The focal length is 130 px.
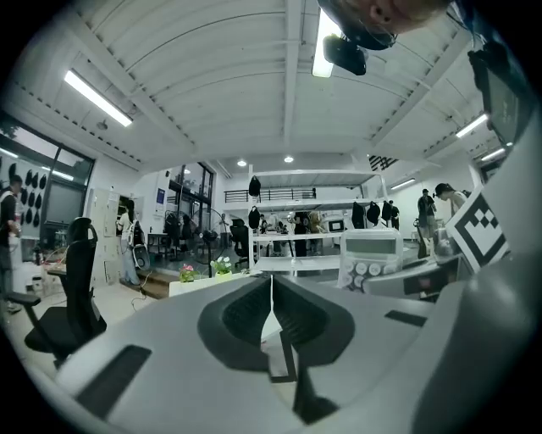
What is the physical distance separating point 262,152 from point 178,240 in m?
4.076

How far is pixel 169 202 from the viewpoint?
13.398ft

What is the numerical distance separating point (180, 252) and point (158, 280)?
2.586 metres

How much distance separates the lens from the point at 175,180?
4.302 meters

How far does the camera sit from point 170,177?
3.984 metres

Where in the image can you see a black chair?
(72, 297)

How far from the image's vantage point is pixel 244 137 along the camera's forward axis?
2.264m

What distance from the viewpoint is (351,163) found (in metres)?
6.183

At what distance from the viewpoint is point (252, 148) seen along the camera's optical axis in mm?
2298

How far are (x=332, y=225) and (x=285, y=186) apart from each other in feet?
3.311

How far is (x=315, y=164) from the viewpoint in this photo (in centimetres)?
644.4

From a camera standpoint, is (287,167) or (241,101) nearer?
(241,101)

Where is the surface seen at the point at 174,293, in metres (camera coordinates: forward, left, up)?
(0.525, 0.517, -0.424)

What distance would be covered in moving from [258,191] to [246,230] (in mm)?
1362

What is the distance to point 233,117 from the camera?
1747 mm

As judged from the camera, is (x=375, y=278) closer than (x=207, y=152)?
Yes

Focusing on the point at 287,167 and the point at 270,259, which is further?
the point at 287,167

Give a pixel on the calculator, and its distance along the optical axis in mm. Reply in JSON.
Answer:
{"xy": [370, 257], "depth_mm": 150}

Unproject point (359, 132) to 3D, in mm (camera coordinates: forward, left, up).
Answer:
(1969, -1765, 1629)
